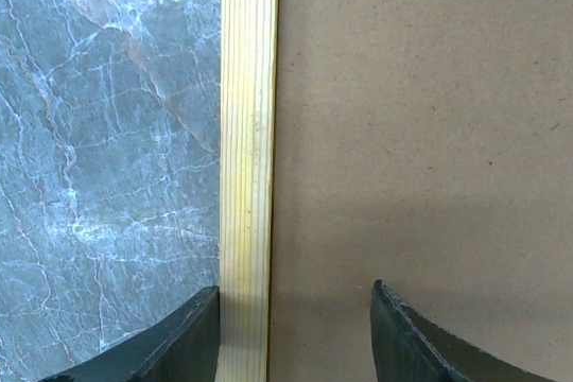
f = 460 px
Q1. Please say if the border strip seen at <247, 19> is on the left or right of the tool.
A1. Left for the border strip seen at <247, 19>.

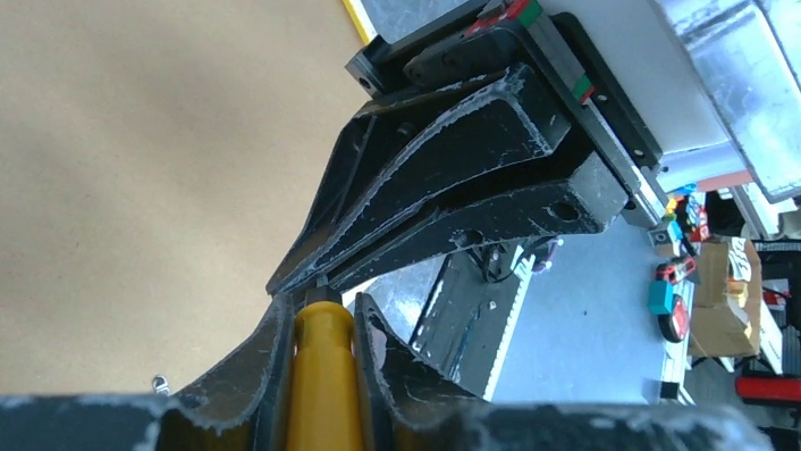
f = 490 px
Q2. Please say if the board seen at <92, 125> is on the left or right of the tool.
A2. Left for the board seen at <92, 125>.

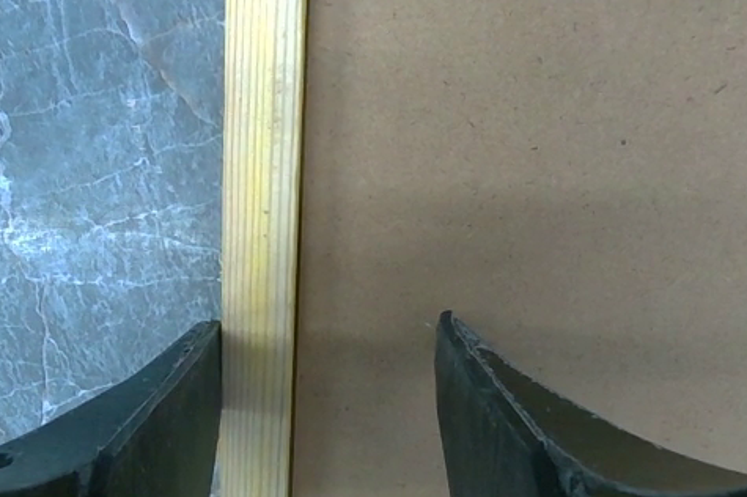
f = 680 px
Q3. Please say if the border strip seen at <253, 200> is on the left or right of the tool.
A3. Left for the border strip seen at <253, 200>.

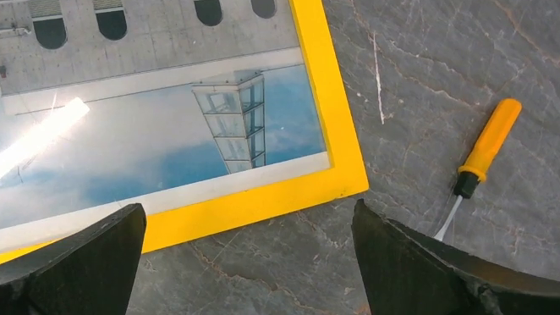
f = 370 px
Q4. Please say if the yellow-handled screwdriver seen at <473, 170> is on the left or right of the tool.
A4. Right for the yellow-handled screwdriver seen at <473, 170>.

